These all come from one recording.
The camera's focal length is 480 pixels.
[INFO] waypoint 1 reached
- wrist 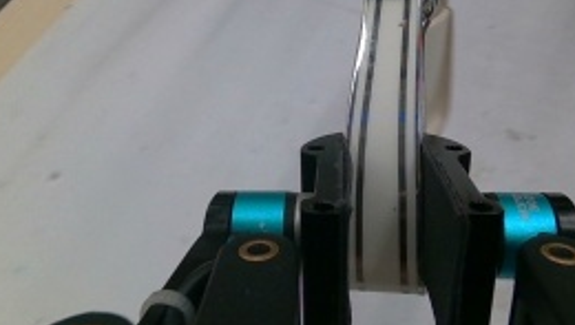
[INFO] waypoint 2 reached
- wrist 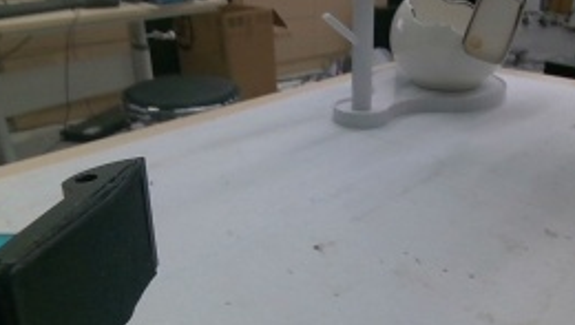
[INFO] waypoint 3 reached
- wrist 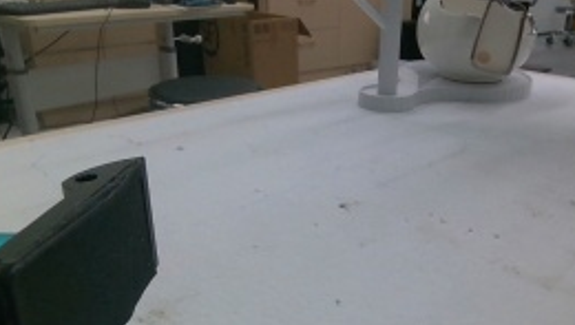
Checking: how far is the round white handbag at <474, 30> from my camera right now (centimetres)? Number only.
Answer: 49.0
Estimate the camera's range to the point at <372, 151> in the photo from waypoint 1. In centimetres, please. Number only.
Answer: 9.1
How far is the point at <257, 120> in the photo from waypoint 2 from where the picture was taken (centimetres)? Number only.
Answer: 50.2
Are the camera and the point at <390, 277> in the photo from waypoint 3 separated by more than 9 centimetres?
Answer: yes
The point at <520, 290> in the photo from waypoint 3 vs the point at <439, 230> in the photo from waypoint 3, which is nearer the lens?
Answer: point at <520, 290> in the photo from waypoint 3
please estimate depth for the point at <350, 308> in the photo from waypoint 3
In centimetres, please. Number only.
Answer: 20.4
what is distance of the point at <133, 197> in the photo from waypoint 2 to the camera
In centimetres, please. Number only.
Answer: 8.3
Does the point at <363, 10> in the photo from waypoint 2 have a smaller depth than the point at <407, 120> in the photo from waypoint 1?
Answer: no
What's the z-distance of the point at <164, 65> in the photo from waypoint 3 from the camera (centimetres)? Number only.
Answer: 203.1
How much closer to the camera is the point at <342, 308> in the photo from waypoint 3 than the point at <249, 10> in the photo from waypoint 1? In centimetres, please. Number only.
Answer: 14.9
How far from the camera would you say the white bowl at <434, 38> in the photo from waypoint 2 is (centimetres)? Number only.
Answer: 49.4
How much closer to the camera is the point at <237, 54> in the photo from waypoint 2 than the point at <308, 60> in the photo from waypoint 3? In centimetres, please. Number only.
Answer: 81.6
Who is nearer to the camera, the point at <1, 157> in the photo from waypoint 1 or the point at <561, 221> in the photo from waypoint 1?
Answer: point at <561, 221> in the photo from waypoint 1
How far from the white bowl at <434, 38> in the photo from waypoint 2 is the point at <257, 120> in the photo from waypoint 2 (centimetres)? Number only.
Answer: 20.6
